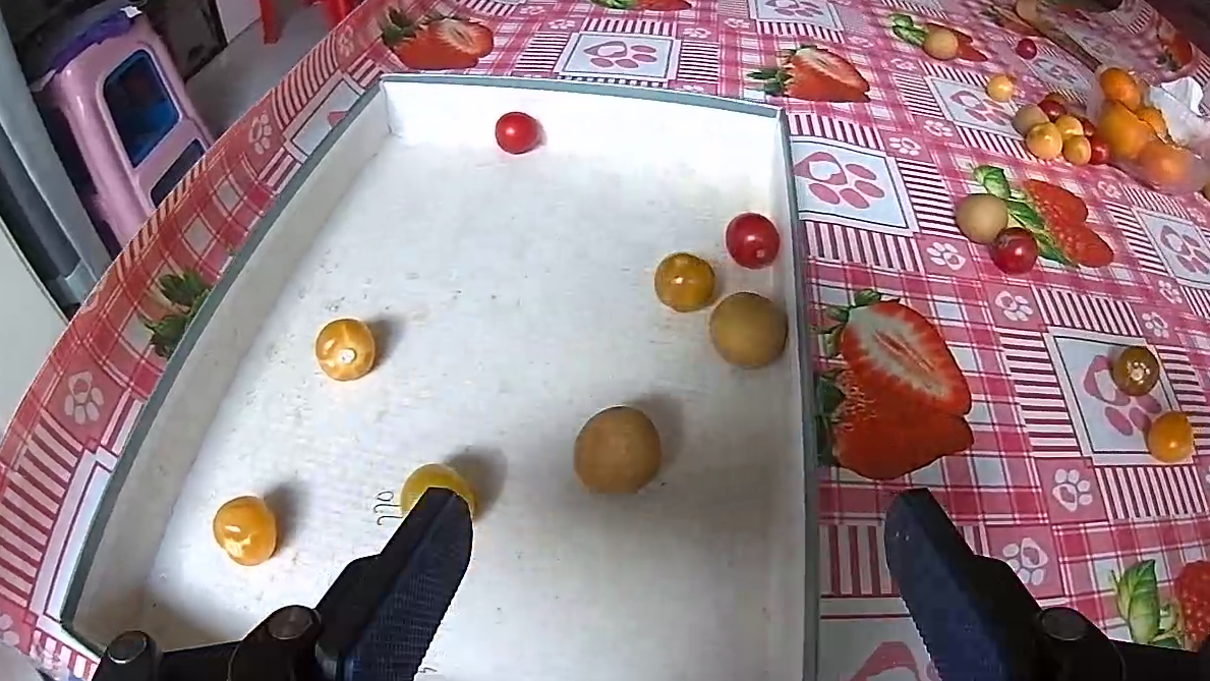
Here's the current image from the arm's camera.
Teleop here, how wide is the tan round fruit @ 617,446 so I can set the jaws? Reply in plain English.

Approximately 2.5 centimetres.

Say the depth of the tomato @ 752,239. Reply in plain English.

Depth: 24.7 centimetres.

